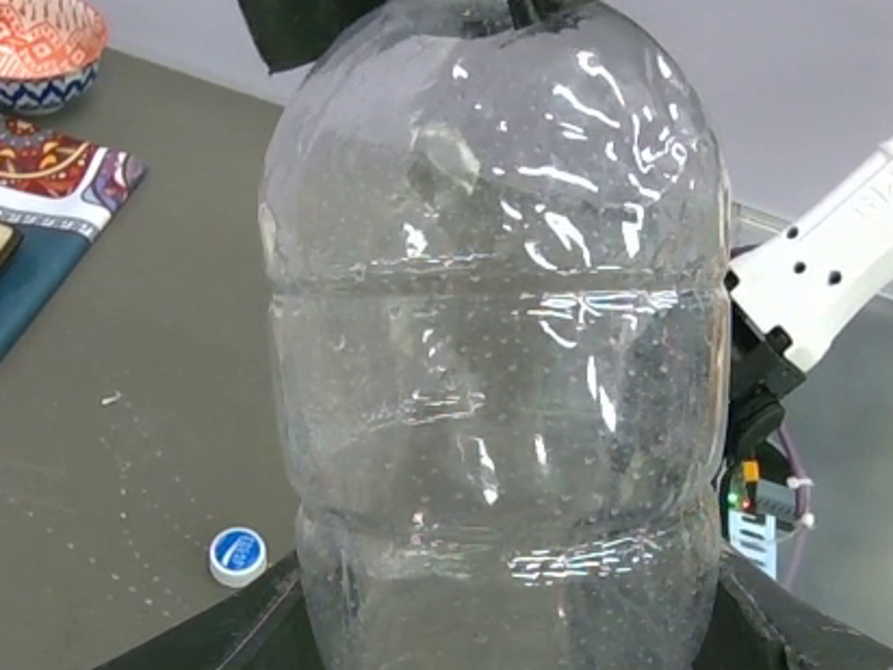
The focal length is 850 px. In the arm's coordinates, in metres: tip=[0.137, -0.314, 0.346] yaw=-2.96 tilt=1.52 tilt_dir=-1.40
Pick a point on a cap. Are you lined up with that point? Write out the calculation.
Cap: pixel (237, 558)
Going straight down, the gripper lands at: (517, 548)
Error right in the image ≈ -0.092 m
Error up in the image ≈ 0.154 m
Image right, in the arm's axes = (cos(yaw), sin(yaw)) = (cos(-2.96), sin(-2.96)) = (-0.984, -0.181)
Image up, in the arm's axes = (-sin(yaw), cos(yaw)) = (0.181, -0.984)
Move = error right × image right + error up × image up = -0.092 × (-0.984, -0.181) + 0.154 × (0.181, -0.984) = (0.118, -0.135) m
Goal = tip + move = (0.137, -0.314) + (0.118, -0.135) = (0.255, -0.449) m
Distance to move = √(0.118² + (-0.135)²) = 0.179 m
Lined up (within 0.02 m)? 0.179 ≥ 0.02, so no
